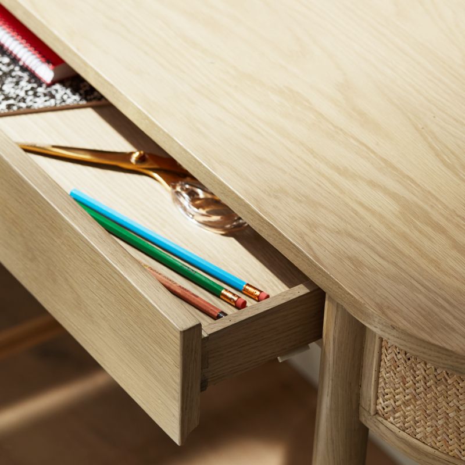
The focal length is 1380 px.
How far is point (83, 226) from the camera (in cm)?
98.9
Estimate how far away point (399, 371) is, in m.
0.94
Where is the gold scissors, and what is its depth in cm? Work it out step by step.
Pixel: (164, 175)
Edge pixels: (20, 143), (246, 224)
Size in pixels = √((246 − 20)² + (224 − 143)²) = 240 px
Real size ≈ 19.8 cm
Depth = focal length × real size / size in pixels = 1380 × 19.8 / 240 = 113.8 cm
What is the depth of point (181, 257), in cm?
105.3
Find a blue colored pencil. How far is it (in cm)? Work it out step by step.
Pixel: (169, 246)
Edge pixels: (70, 192), (267, 297)
Size in pixels = √((267 − 70)² + (297 − 192)²) = 223 px
Real size ≈ 17.1 cm
Depth = focal length × real size / size in pixels = 1380 × 17.1 / 223 = 105.8 cm
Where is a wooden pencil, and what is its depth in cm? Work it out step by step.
Pixel: (167, 260)
Edge pixels: (76, 200), (244, 306)
Size in pixels = √((244 − 76)² + (306 − 200)²) = 199 px
Real size ≈ 15.1 cm
Depth = focal length × real size / size in pixels = 1380 × 15.1 / 199 = 104.7 cm
